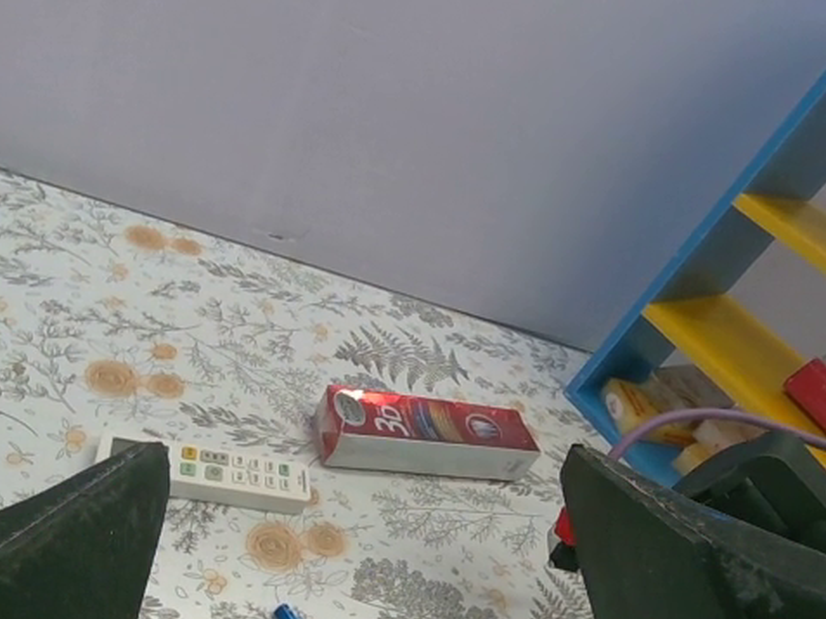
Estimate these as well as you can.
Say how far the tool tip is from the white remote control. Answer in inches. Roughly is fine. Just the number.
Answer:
13
